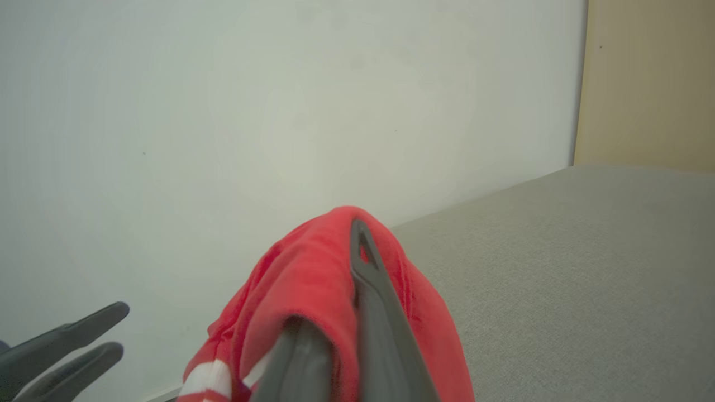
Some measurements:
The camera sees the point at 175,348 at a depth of 60.8 cm.
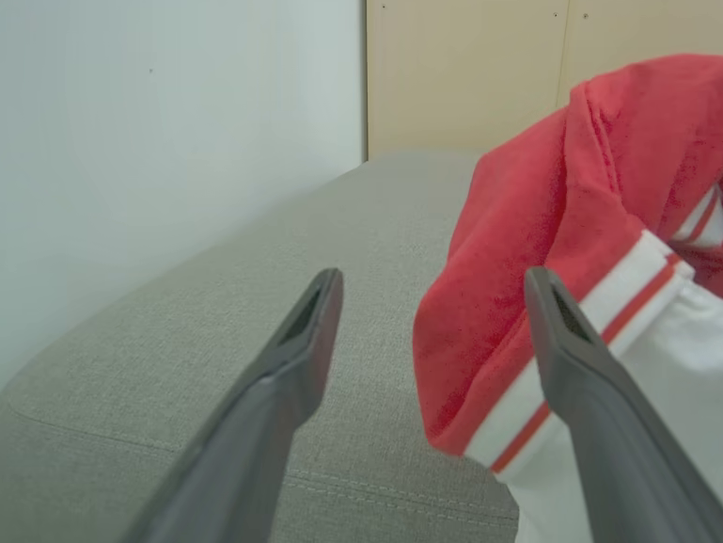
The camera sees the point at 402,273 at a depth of 50.0 cm.
